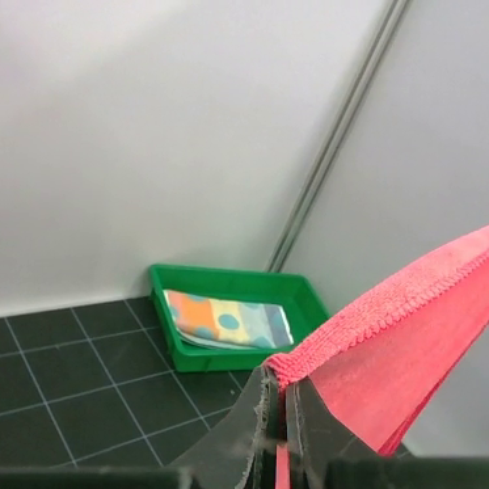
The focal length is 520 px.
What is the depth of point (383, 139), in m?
0.999
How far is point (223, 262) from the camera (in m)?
1.140
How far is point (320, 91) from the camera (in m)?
0.969
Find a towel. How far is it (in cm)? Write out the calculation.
Pixel: (227, 324)
Opposite edges: (172, 316), (289, 332)
Apparent size = sqrt((289 - 172)^2 + (332 - 316)^2) = 118 px
Real size: about 23.7 cm
Distance from the camera = focal length * real size / apparent size = 520 * 23.7 / 118 = 104.4 cm
